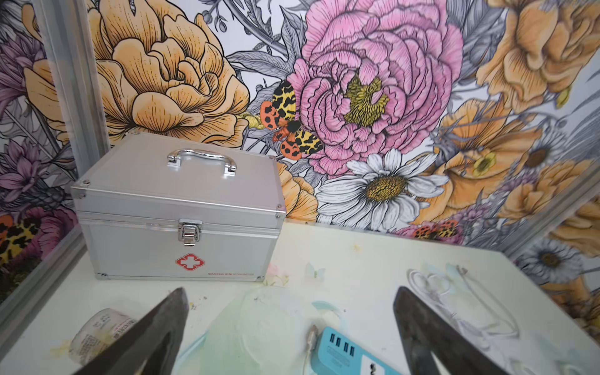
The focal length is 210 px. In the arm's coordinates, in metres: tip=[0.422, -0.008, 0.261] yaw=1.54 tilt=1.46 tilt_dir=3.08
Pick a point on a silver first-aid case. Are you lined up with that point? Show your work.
Silver first-aid case: at (178, 211)
Spot straight below the gripper: below the image
Gap right in the image ≈ -0.112 m
Gap up in the image ≈ 0.144 m
Image right, in the arm's axes = (cos(yaw), sin(yaw)) = (cos(1.54), sin(1.54)) = (0.031, 1.000)
Image up, in the arm's axes = (-sin(yaw), cos(yaw)) = (-1.000, 0.031)
Move = gap right · image right + gap up · image up = -0.112 · (0.031, 1.000) + 0.144 · (-1.000, 0.031) = (-0.147, -0.108) m
Target = tip + move = (0.422, -0.008) + (-0.147, -0.108) = (0.275, -0.116) m
Distance to move = √((-0.147)² + (-0.108)²) = 0.182 m
Lined up (within 0.02 m)? 0.182 ≥ 0.02, so no
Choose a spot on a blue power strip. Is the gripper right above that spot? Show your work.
Blue power strip: at (343, 352)
Spot straight below the gripper: below the image
Gap right in the image ≈ 0.150 m
Gap up in the image ≈ 0.077 m
Image right, in the arm's axes = (cos(yaw), sin(yaw)) = (cos(1.54), sin(1.54)) = (0.031, 1.000)
Image up, in the arm's axes = (-sin(yaw), cos(yaw)) = (-1.000, 0.031)
Move = gap right · image right + gap up · image up = 0.150 · (0.031, 1.000) + 0.077 · (-1.000, 0.031) = (-0.072, 0.152) m
Target = tip + move = (0.422, -0.008) + (-0.072, 0.152) = (0.350, 0.144) m
Distance to move = √((-0.072)² + 0.152²) = 0.168 m
Lined up (within 0.02 m)? 0.168 ≥ 0.02, so no
